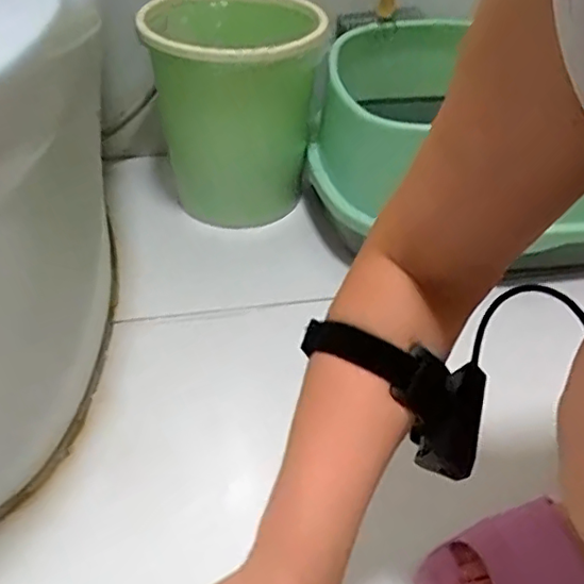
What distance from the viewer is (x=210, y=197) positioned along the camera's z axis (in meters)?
0.87

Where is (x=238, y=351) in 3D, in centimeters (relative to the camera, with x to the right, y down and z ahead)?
(-6.1, 6.8, 71.3)

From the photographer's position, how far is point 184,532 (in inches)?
22.23

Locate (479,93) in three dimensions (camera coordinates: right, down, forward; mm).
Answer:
(95, -101, 317)

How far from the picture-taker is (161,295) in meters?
0.75

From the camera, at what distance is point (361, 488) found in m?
0.34

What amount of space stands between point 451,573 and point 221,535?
203 millimetres

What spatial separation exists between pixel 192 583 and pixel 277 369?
0.816 ft

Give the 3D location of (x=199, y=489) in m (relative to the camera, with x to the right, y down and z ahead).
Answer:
(-0.089, 0.191, 0.598)

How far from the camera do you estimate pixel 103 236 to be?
75.3cm

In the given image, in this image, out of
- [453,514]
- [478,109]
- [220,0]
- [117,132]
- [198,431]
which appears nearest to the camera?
[478,109]

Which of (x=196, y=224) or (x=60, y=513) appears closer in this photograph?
(x=60, y=513)

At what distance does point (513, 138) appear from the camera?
33.5 cm

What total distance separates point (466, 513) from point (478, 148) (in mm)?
321

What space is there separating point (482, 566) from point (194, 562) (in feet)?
0.78

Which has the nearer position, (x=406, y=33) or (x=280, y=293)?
(x=280, y=293)

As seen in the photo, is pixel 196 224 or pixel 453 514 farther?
pixel 196 224

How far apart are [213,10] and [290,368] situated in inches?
18.38

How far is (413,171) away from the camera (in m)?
0.37

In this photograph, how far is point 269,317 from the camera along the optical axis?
74.5 cm

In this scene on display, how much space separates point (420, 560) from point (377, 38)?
647 mm

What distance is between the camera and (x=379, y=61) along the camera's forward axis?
86.3 centimetres

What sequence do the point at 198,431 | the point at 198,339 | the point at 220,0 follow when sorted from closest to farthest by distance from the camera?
the point at 198,431, the point at 198,339, the point at 220,0
